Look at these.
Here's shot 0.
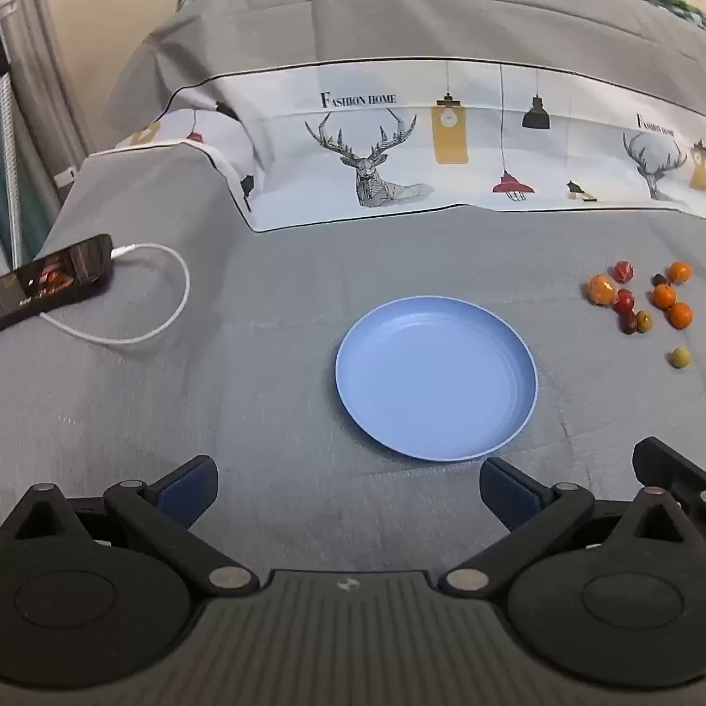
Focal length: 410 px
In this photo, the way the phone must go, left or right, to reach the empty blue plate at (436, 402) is right.
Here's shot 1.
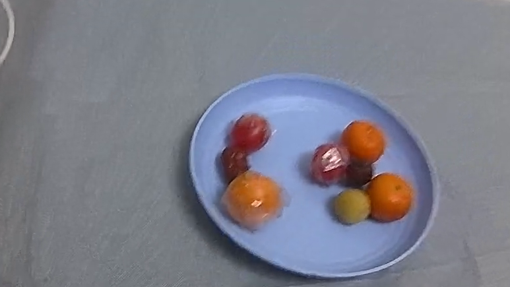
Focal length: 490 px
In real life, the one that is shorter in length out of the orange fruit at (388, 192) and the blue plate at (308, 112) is the orange fruit.
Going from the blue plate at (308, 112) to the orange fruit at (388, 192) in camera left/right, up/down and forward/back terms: 47mm right, 71mm down and 71mm back.
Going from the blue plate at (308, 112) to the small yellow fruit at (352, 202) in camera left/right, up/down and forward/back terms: 19mm right, 78mm down and 66mm back.
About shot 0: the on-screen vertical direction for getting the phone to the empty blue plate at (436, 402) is down
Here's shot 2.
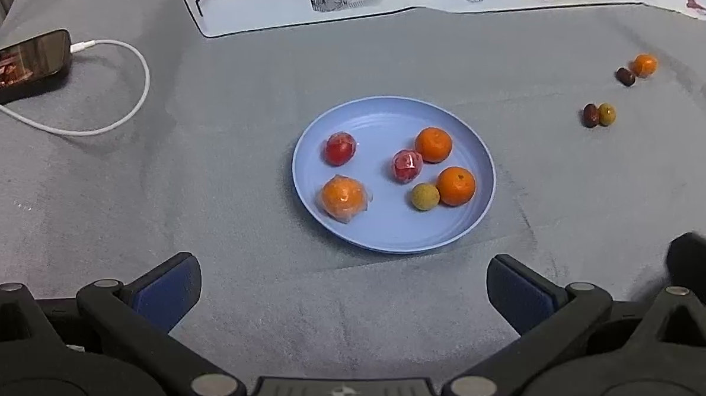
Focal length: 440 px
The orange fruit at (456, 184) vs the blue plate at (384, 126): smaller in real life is the orange fruit.
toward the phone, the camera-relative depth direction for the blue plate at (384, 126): closer
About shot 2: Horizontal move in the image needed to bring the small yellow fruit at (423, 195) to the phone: left.
